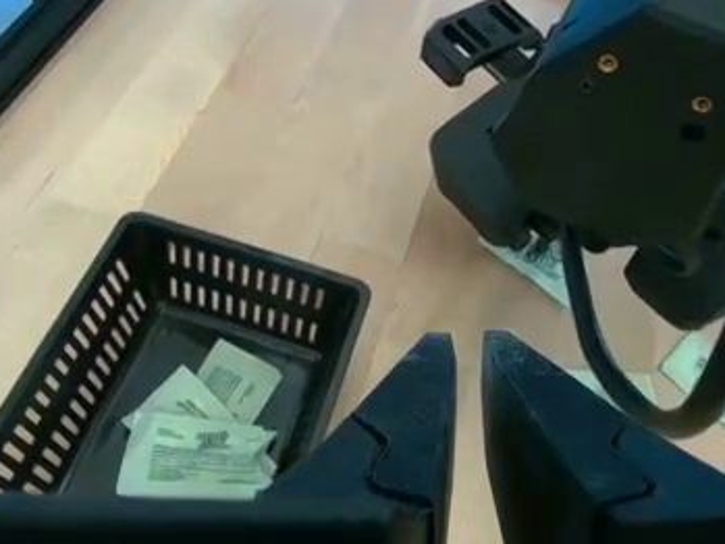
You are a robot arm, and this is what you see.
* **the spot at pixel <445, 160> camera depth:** 270 millimeters
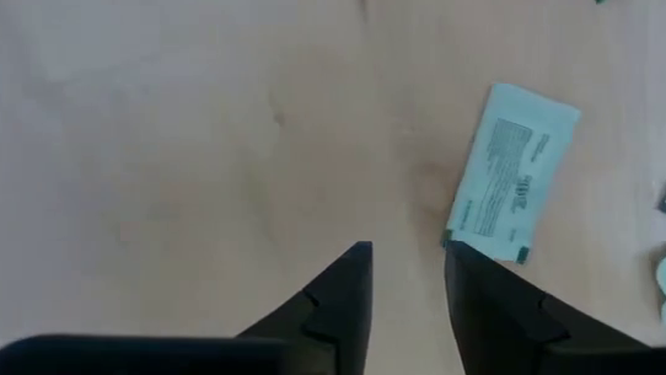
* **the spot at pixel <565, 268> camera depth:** 153 millimeters
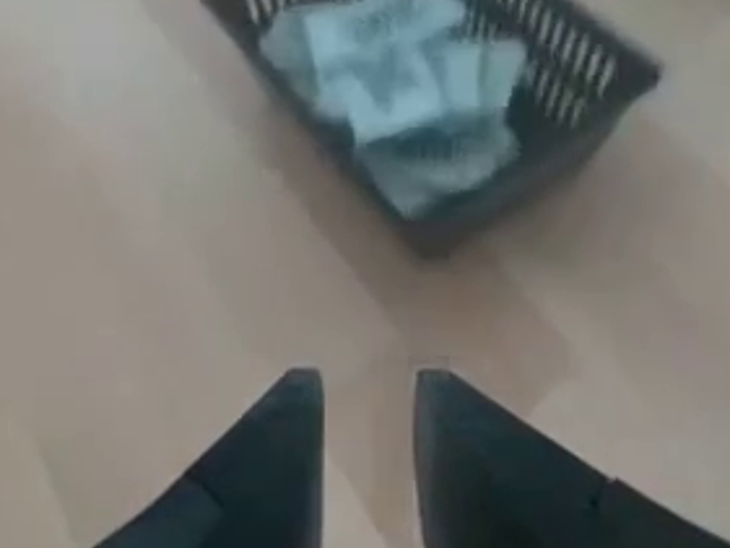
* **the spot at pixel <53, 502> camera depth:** 296 millimeters
